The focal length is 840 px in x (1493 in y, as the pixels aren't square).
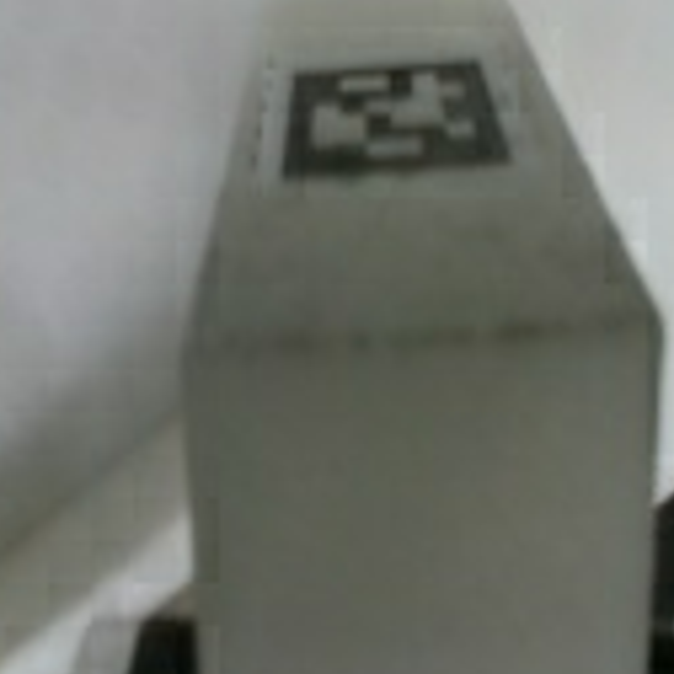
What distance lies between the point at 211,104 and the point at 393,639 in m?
0.10

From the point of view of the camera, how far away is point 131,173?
156mm

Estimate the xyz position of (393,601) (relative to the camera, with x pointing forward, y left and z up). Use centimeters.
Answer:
(6.1, -0.4, -1.1)

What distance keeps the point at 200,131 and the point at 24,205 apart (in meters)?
0.03

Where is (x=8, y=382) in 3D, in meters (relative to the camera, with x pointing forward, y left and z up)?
(0.166, 0.063, -0.005)

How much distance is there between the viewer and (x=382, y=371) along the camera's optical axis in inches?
2.24

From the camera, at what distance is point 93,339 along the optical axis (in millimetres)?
164

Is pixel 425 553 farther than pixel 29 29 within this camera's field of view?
No

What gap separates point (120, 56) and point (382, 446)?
10.7cm

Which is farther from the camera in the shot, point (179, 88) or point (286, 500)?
point (179, 88)

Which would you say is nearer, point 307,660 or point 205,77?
point 307,660

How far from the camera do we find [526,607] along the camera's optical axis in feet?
0.20

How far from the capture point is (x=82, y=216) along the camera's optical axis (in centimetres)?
15.8

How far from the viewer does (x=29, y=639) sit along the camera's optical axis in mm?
152

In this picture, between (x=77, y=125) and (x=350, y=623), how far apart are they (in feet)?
0.36

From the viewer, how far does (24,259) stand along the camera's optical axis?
0.16 metres

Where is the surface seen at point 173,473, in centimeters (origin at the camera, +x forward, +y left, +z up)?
(15.6, 3.0, -1.4)

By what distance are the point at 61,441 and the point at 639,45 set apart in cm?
11.5

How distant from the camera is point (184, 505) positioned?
0.15m

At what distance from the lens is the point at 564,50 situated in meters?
0.12

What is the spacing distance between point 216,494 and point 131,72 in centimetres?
10.3
